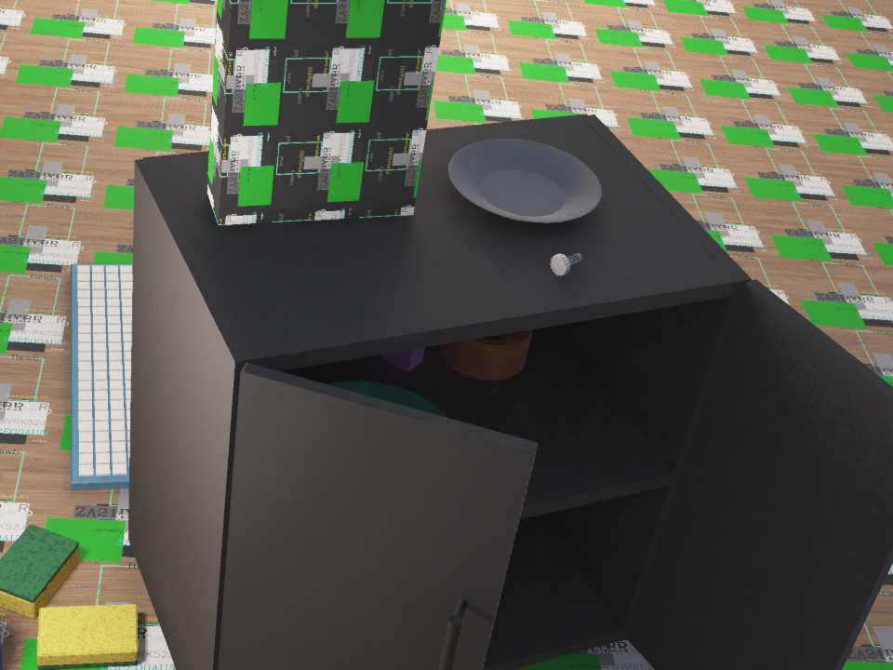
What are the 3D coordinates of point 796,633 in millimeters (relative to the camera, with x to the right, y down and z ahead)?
(336, 286, 1396)

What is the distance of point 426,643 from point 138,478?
43.9 centimetres

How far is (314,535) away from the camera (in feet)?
3.975

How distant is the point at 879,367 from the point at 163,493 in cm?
114.0

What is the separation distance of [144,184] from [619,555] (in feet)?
2.166

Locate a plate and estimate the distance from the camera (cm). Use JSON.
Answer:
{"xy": [525, 180], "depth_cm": 140.8}

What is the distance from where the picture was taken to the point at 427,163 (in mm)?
1415

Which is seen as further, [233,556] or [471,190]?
[471,190]

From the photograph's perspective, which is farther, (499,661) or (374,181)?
(499,661)

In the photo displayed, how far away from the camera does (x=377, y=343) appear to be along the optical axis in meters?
1.189

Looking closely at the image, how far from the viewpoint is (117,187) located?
7.221 ft

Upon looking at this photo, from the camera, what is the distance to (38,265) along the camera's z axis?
6.628ft

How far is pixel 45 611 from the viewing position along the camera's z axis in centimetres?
151.7

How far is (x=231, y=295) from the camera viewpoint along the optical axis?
47.38 inches

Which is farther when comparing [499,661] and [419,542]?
[499,661]

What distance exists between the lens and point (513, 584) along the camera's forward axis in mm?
1652

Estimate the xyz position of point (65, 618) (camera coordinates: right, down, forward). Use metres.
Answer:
(-0.396, 0.294, 1.514)

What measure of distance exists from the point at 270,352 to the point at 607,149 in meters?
0.497
